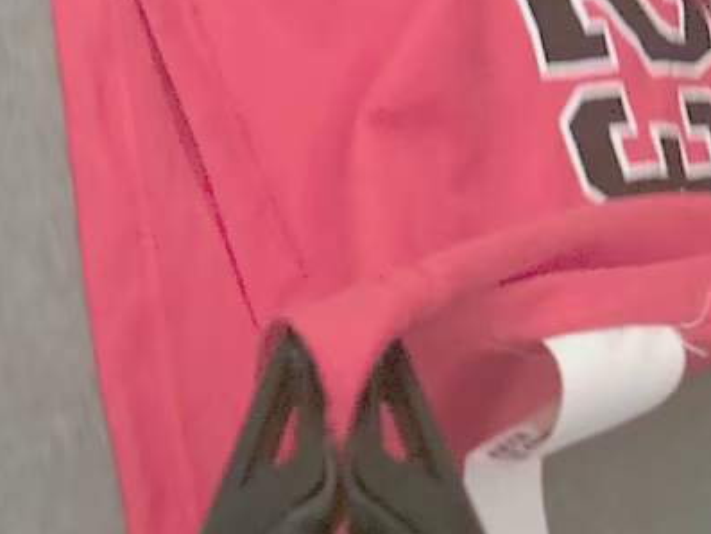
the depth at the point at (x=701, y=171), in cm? 27.8 centimeters
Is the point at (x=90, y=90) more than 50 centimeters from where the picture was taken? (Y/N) N
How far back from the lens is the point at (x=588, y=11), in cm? 27.6 centimeters
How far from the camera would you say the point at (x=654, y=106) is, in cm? 27.7 centimeters
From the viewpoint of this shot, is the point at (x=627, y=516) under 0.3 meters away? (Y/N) Y
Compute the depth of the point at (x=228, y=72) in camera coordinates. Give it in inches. 8.5 inches
